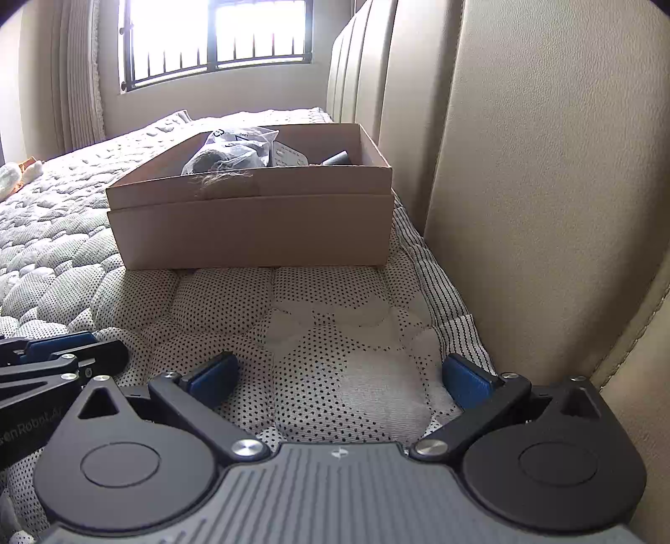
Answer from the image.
In this image, the depth of the spot at pixel (436, 67) is roughly 7.7 inches.
The estimated depth of the spot at pixel (300, 169) from the camera is 6.7 inches.
The scene depth at the spot at pixel (127, 261) is 7.8 inches.
When the spot at pixel (305, 365) and the spot at pixel (154, 117) are compared by camera distance, the farther is the spot at pixel (154, 117).
The spot at pixel (158, 370) appears at a camera distance of 5.4 inches.
The distance from the camera to the spot at pixel (217, 75) is 64.9 inches.
